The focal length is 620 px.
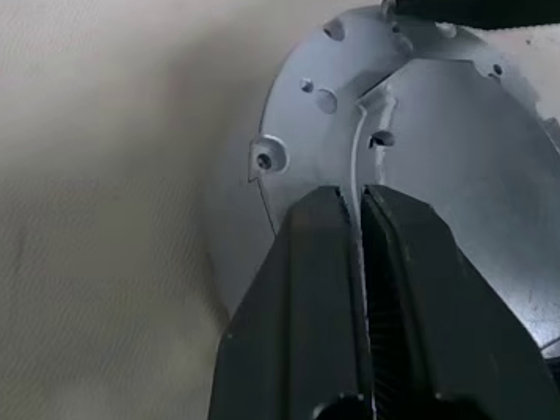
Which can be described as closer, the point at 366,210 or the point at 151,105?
the point at 366,210

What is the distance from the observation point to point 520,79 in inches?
5.79

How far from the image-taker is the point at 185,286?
0.122 m

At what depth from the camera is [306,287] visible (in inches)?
2.77

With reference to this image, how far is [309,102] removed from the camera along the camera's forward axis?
0.117 m

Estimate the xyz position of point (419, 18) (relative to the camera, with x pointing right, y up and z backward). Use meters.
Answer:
(0.034, 0.047, -0.145)

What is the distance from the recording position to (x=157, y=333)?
0.383ft

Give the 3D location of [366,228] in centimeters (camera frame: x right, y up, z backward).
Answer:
(1.3, -0.3, -9.4)

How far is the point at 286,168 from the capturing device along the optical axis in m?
0.110

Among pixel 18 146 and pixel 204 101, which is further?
pixel 204 101

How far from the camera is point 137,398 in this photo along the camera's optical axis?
0.364 feet

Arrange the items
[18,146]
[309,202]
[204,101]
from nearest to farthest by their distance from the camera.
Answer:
[309,202]
[18,146]
[204,101]

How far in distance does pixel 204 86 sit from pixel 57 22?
34mm

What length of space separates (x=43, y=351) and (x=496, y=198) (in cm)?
9.2

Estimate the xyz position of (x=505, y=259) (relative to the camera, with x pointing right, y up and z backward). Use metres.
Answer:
(0.045, -0.010, -0.124)

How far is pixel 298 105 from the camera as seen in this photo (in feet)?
0.380

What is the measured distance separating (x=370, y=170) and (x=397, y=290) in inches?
1.82

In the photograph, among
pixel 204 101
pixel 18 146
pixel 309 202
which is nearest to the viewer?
pixel 309 202

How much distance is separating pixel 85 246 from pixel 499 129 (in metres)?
0.091

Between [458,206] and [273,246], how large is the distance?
5.8 centimetres

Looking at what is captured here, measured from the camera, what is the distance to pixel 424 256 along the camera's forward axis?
73 millimetres

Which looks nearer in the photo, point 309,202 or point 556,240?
point 309,202

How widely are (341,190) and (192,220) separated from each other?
0.114 ft
